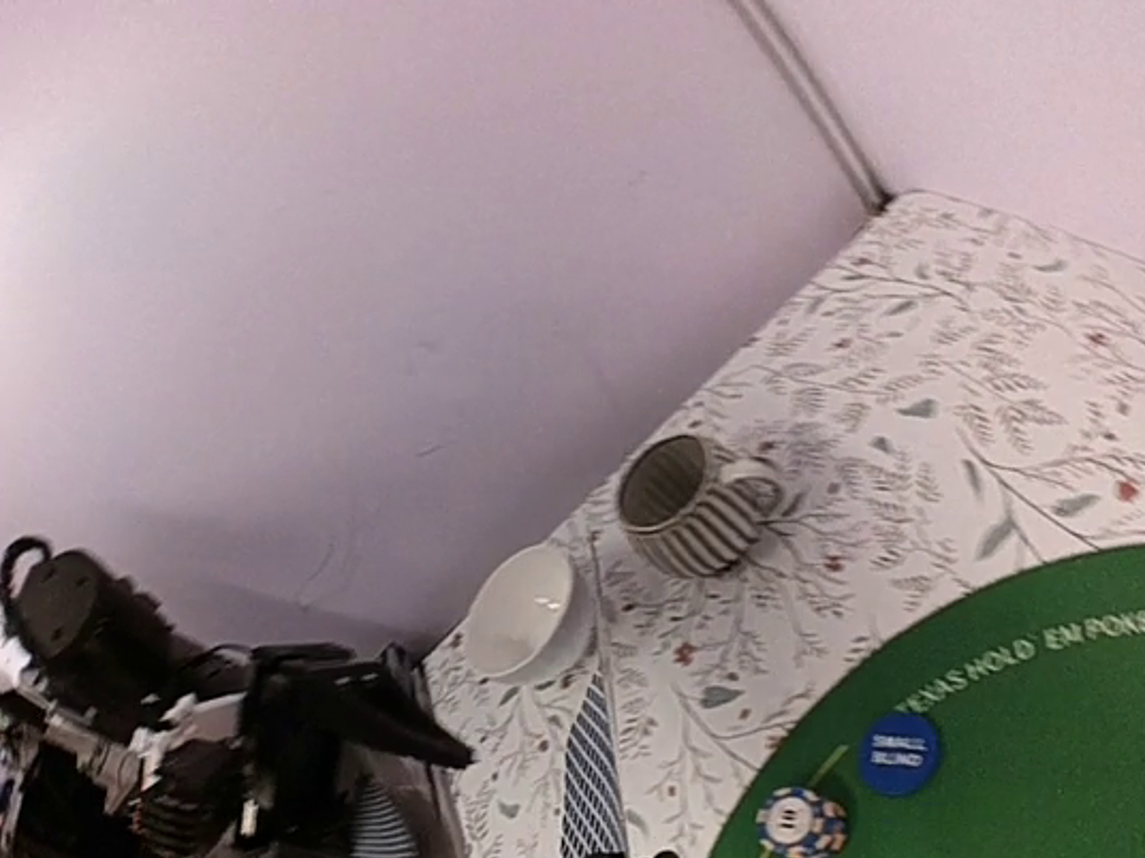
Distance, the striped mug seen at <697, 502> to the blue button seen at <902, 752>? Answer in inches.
Approx. 8.3in

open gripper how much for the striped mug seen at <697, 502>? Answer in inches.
Approx. 4.3in

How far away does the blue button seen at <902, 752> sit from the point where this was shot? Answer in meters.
Approx. 0.368m

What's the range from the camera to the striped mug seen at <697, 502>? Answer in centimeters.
Approx. 48.5cm

